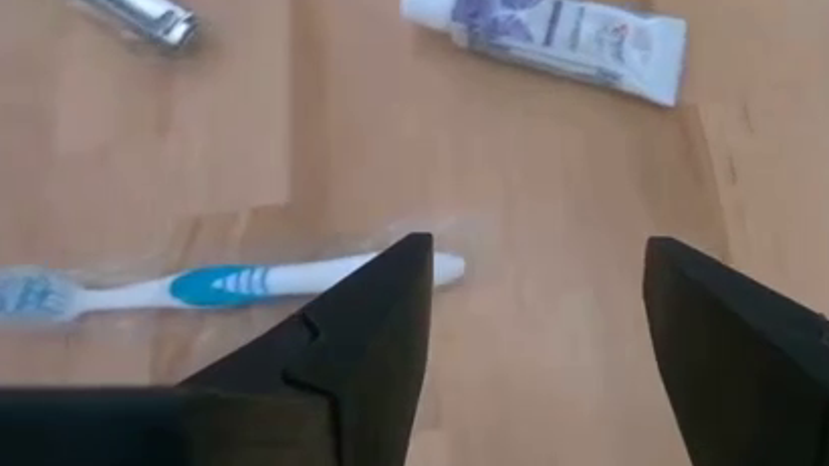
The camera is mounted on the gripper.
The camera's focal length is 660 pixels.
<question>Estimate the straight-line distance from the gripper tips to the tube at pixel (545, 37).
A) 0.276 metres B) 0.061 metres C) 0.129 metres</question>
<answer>C) 0.129 metres</answer>
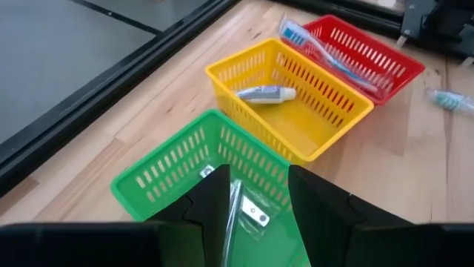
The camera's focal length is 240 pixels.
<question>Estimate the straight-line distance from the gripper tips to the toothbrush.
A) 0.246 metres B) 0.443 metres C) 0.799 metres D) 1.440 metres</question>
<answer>A) 0.246 metres</answer>
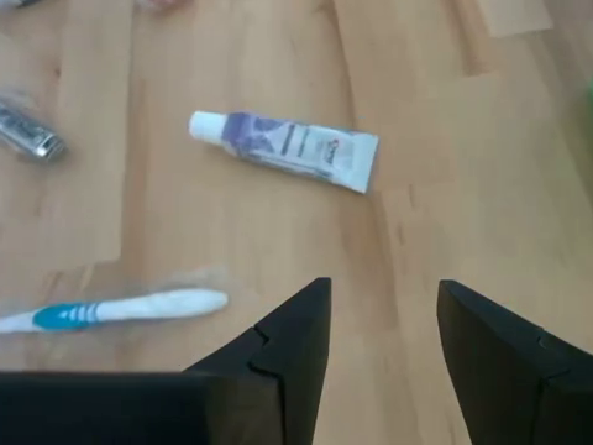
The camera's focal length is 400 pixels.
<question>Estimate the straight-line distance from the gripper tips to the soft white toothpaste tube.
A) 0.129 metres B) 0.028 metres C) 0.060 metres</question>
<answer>A) 0.129 metres</answer>
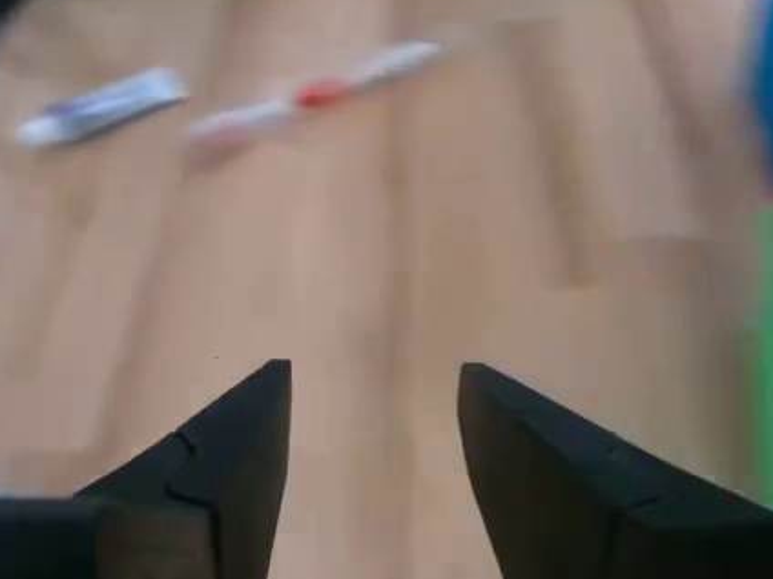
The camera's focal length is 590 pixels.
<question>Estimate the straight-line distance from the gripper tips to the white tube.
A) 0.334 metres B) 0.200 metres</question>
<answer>A) 0.334 metres</answer>
